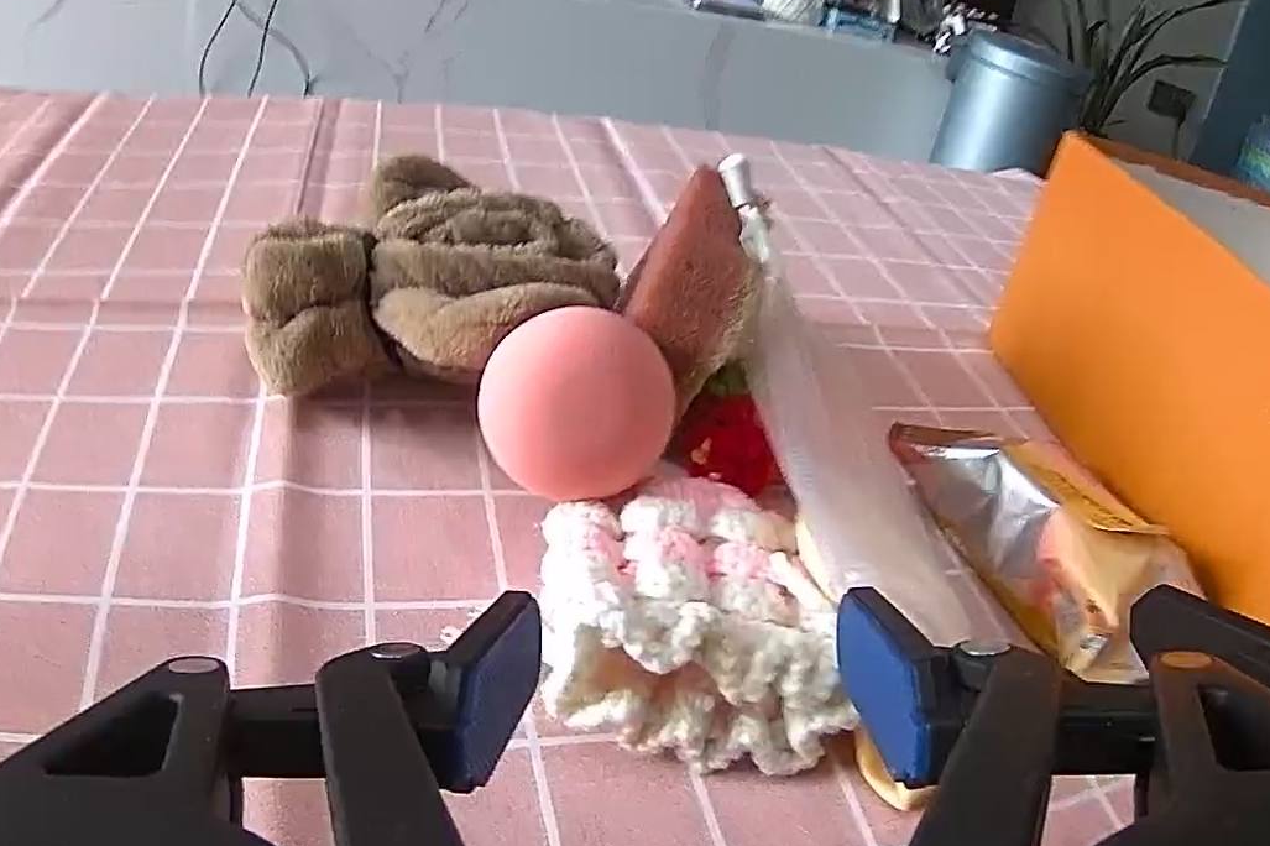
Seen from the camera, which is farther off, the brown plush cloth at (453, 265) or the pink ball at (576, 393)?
the brown plush cloth

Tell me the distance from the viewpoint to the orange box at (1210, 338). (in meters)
It's 0.30 m away.

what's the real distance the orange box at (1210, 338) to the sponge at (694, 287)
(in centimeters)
Just about 19 cm.

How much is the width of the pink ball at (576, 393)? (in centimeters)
My estimate is 5 cm.

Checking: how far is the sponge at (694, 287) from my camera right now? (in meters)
About 0.27 m from the camera.

